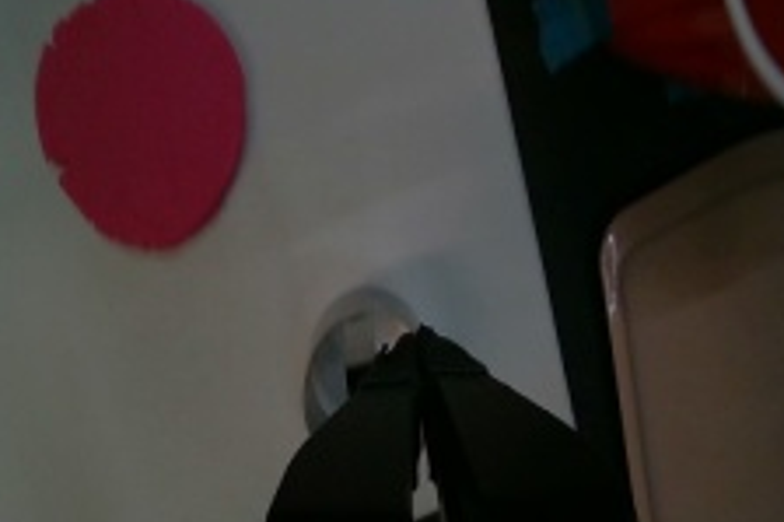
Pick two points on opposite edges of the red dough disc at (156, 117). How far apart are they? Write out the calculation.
Actual size ≈ 8.5 cm
Edges: (36, 117), (243, 117)
Apparent size = 243 - 36 = 207 px
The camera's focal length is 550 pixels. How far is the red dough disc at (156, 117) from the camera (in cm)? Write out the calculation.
Distance = focal length × actual size / apparent size = 550 × 8.5 / 207 = 22.6 cm
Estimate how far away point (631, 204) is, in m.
0.243
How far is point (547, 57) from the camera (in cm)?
23.2
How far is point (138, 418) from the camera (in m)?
0.245
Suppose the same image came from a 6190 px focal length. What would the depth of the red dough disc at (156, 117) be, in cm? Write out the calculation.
Distance = focal length × actual size / apparent size = 6190 × 8.5 / 207 = 254.2 cm
